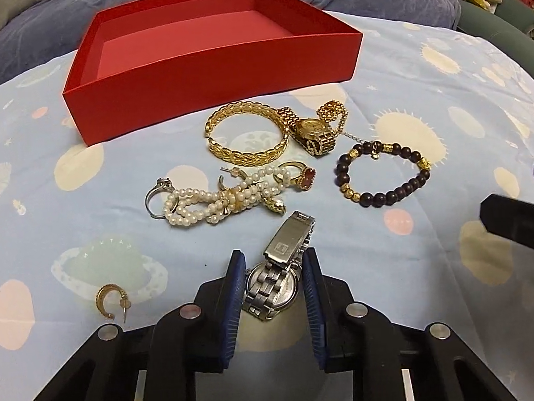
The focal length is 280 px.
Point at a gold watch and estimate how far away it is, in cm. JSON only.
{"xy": [315, 135], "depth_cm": 17.1}
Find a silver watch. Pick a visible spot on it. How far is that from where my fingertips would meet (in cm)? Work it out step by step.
Where the fingertips would meet: at (275, 263), depth ≈ 13.1 cm
Silver watch: at (273, 280), depth ≈ 11.6 cm
Forward = object depth − fingertip depth = 11.6 − 13.1 = -1.5 cm
Right of the fingertips ≈ -0.1 cm
Down from the fingertips ≈ 0.4 cm
Straight-line distance = √(forward² + right² + down²) = √((-1.5)² + (-0.1)² + 0.4²) = 1.6 cm
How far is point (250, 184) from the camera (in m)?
0.155
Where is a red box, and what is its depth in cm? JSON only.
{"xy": [230, 58], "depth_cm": 17.6}
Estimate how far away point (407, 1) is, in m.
0.791
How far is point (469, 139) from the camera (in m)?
0.210
